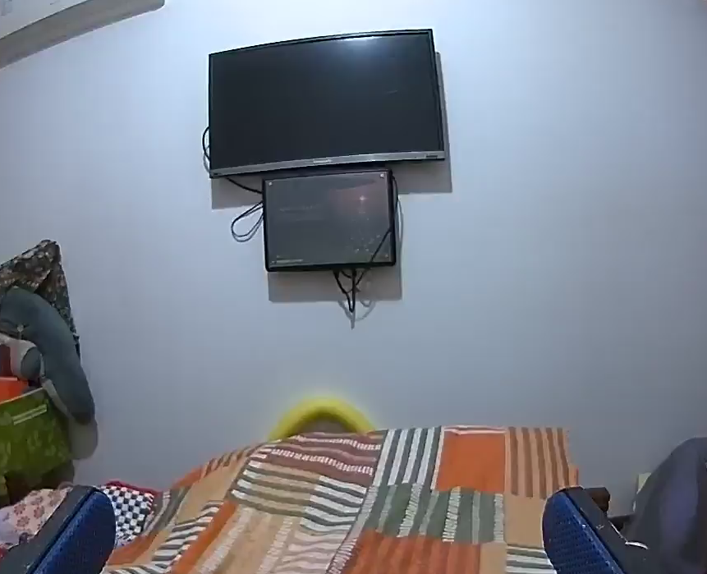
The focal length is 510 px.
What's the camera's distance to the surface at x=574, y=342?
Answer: about 150.2 centimeters
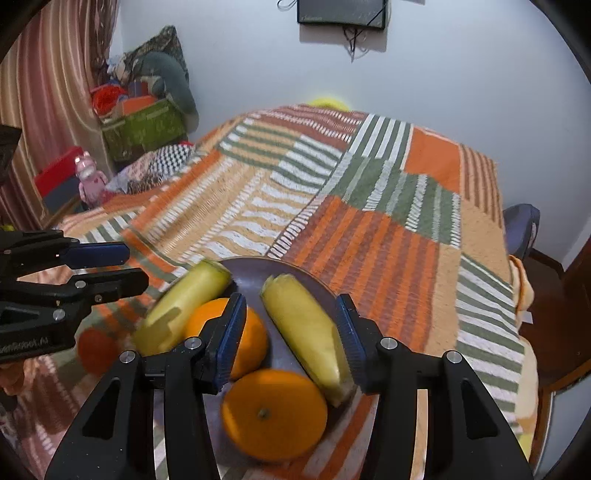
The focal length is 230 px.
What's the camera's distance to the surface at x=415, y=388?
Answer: about 5.1 centimeters
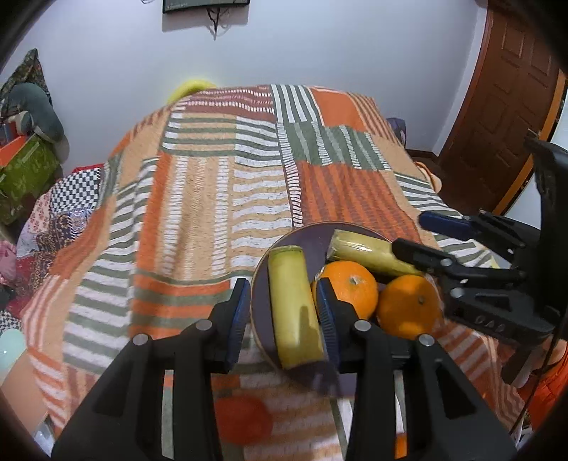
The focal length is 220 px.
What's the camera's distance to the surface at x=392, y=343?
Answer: about 6.5 centimeters
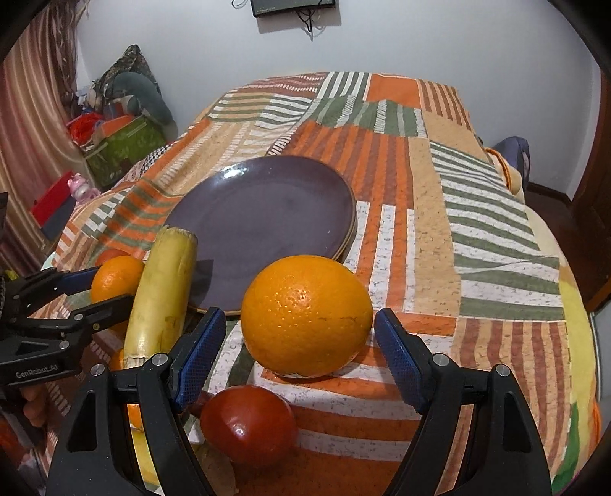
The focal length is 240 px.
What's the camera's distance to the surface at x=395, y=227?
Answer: about 18.4 centimeters
